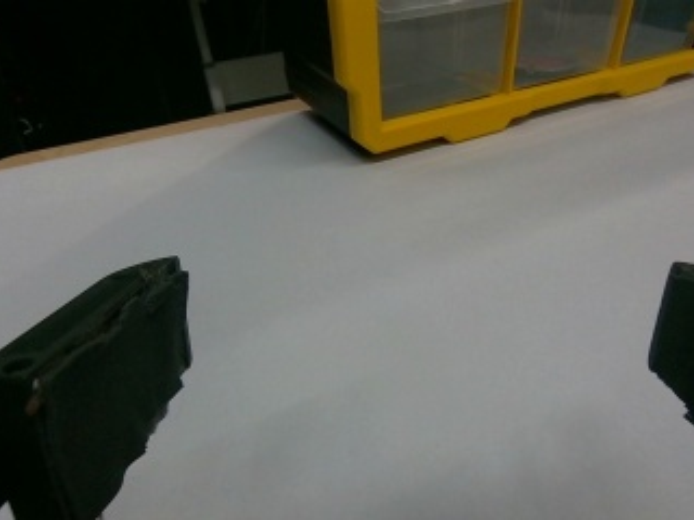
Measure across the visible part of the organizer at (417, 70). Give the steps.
Physical span ≈ 35.5 cm
Opposite edges: (289, 76), (673, 76)
Apparent span = 673 - 289 = 384 px
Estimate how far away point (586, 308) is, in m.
0.209
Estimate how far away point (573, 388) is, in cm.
17.5
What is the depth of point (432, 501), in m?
0.144
